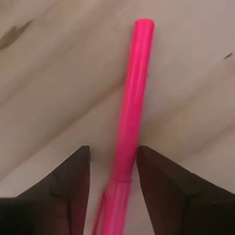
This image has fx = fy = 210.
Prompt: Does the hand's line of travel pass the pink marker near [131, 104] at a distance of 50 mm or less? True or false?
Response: True

